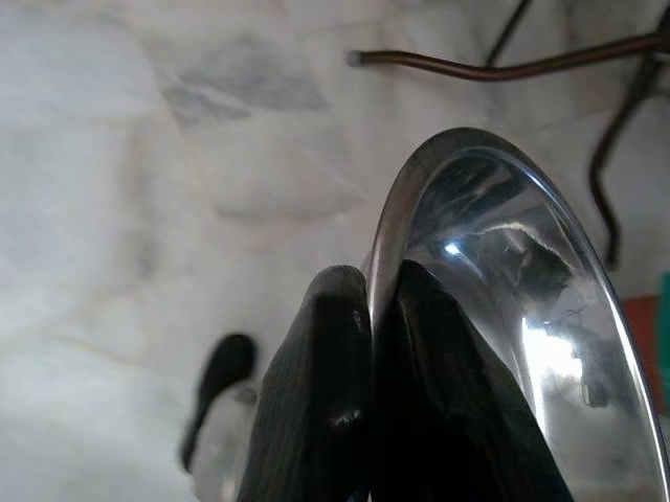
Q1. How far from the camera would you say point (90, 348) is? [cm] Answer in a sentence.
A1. Looking through the camera, point (90, 348) is about 59.8cm away.

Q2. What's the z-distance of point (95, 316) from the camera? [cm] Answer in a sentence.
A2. The z-distance from the camera to point (95, 316) is 60.5cm.

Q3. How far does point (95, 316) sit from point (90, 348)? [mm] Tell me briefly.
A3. Straight-line distance, point (90, 348) to point (95, 316): 45mm.

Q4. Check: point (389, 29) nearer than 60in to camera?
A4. yes

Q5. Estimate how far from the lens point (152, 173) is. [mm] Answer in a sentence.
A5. Measured from the camera, point (152, 173) is 655mm away.

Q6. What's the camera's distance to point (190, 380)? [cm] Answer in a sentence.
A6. The estimated depth of point (190, 380) from the camera is 62.1cm.

